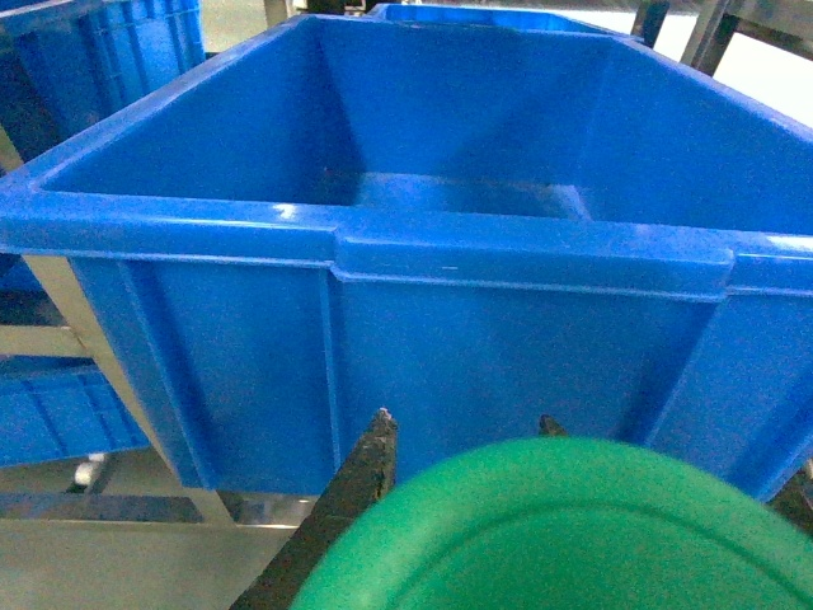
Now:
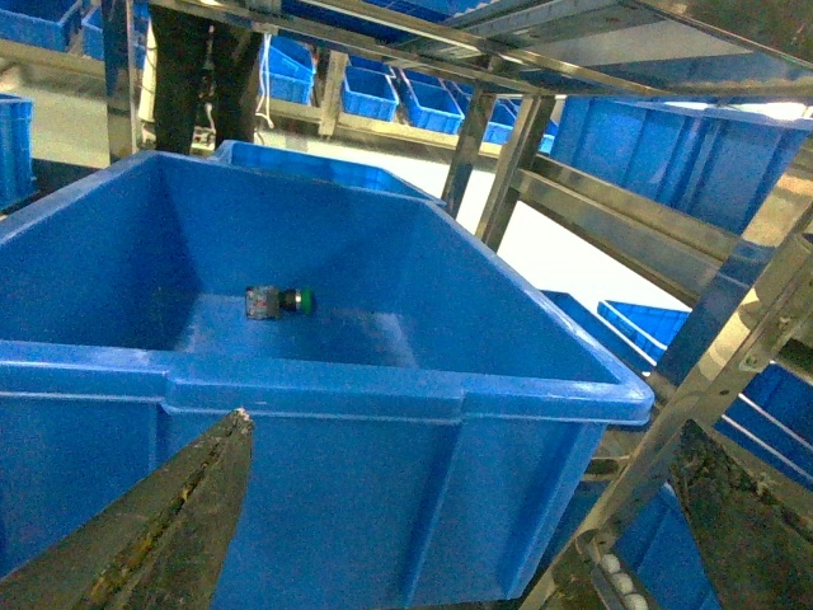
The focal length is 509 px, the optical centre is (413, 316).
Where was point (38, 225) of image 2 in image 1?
[199, 87]
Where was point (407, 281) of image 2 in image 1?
[592, 142]
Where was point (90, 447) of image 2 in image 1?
[264, 320]
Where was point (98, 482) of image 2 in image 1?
[276, 357]
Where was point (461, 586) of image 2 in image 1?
hidden
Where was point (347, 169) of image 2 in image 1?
[513, 19]
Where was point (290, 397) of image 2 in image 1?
[487, 260]
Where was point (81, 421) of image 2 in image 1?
[251, 290]
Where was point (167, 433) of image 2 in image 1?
[341, 306]
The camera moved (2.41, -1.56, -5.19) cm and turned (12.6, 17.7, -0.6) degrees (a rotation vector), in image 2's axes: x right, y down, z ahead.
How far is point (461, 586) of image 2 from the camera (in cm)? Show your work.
Match in image 1: hidden, so can't triangulate
Depth: about 31.5 cm
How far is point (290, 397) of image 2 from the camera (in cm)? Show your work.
Match in image 1: (487, 260)
Lens distortion: small
Corrected for the turn = (487, 260) rotated by (-12.6, -17.7, 0.6) degrees = (328, 373)
Shift in x = 328 - 290 = 38 px
Pixels from centre = 328 - 413 = -85 px
Depth = (focal length * move right - pixels from centre * move ahead) / shift = (509 * 2.41 - (-85) * (-5.19)) / 38 = (1226.69 - 441.15) / 38 = 785.54 / 38 = 20.7 cm
